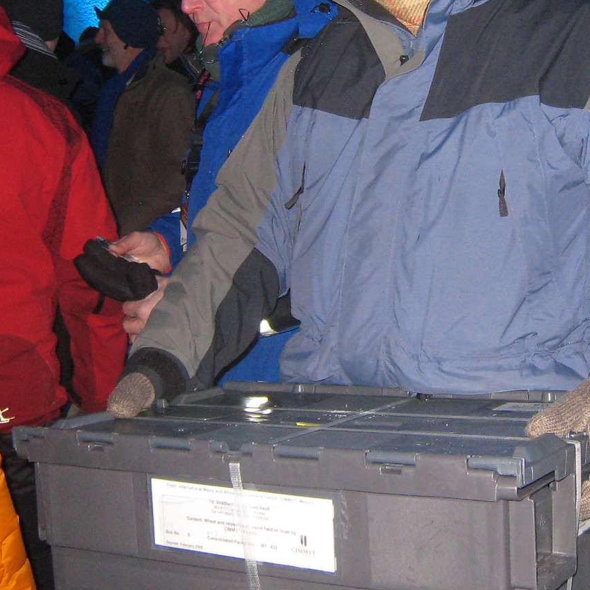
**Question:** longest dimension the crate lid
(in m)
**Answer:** around 0.504 m

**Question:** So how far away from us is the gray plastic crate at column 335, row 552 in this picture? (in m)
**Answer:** Roughly 0.919 m.

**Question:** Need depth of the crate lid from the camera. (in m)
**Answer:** That's 0.943 m.

